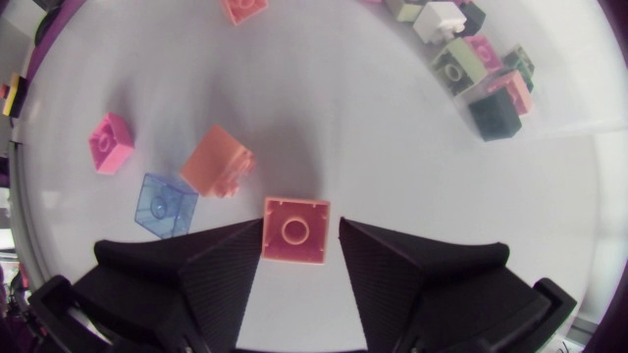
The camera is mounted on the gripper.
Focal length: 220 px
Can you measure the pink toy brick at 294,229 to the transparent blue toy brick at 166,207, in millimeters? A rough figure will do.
Approx. 73 mm.
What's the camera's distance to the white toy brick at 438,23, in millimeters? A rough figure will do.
Approx. 108 mm.
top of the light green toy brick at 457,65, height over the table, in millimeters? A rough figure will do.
Approx. 34 mm.
